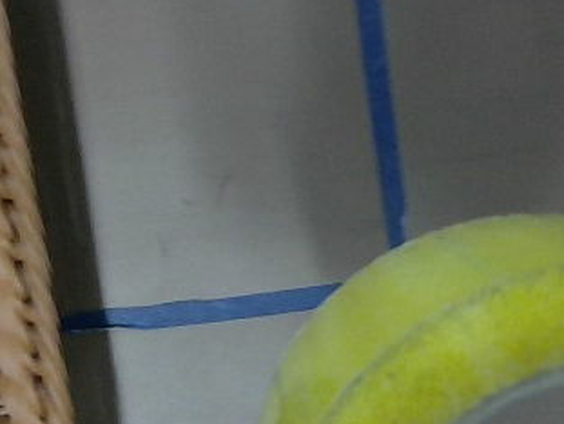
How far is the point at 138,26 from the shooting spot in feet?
1.12

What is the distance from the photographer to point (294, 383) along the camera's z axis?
0.15 m

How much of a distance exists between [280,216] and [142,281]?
0.07 meters

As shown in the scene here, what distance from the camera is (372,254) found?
1.170 ft

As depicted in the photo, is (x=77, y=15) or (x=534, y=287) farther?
(x=77, y=15)

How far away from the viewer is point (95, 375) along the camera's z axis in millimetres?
357

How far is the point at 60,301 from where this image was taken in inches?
13.89

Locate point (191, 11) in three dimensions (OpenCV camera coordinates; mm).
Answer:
(-37, -81, 342)

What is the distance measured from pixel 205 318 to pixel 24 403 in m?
0.09

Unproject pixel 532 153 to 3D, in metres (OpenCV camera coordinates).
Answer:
(0.103, -0.024, 0.355)

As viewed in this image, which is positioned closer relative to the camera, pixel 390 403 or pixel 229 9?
pixel 390 403

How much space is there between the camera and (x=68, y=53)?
0.34 meters

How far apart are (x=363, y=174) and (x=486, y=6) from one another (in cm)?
8.4

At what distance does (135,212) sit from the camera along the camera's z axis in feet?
1.15

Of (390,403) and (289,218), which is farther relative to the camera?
(289,218)

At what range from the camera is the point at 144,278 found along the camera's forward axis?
1.159ft

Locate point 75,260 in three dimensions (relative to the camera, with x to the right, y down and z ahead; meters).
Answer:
(-0.087, 0.020, 0.351)

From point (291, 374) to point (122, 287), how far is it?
0.680 feet

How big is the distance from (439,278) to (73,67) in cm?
24.2

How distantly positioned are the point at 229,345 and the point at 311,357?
21.0 cm

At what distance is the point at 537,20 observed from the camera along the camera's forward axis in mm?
349
